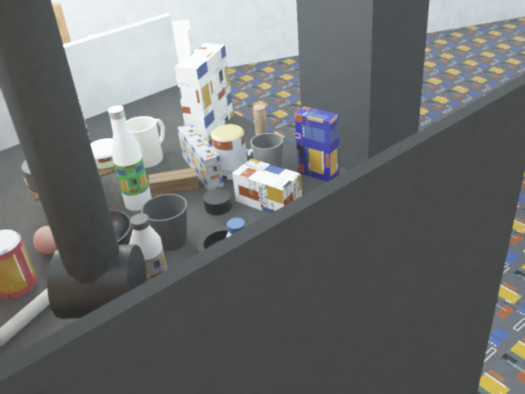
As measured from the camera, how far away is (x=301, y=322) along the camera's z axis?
2.384 feet

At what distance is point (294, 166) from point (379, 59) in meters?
1.040

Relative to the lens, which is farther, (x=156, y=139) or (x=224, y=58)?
(x=224, y=58)

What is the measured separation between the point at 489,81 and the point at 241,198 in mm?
2919

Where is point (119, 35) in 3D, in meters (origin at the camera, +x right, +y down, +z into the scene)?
(-0.403, -0.454, 1.627)

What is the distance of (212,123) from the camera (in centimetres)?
150.3

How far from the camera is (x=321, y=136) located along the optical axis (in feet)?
4.073

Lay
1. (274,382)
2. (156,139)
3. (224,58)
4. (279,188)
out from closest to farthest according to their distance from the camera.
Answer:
(274,382)
(279,188)
(156,139)
(224,58)

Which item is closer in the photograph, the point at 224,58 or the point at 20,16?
the point at 20,16

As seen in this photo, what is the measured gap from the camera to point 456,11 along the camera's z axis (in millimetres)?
4401

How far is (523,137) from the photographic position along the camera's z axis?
92.0cm

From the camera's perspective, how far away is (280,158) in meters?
1.277

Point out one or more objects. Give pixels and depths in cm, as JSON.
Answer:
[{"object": "cup", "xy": [171, 226], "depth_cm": 110.0}, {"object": "cap", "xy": [217, 201], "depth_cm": 122.0}]

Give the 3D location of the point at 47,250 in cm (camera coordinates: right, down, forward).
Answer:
(-42.2, 10.6, 113.7)

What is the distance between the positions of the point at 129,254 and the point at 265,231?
0.289m

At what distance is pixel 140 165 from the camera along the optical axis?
48.10 inches

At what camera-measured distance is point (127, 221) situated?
3.906ft

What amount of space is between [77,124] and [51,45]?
0.100m
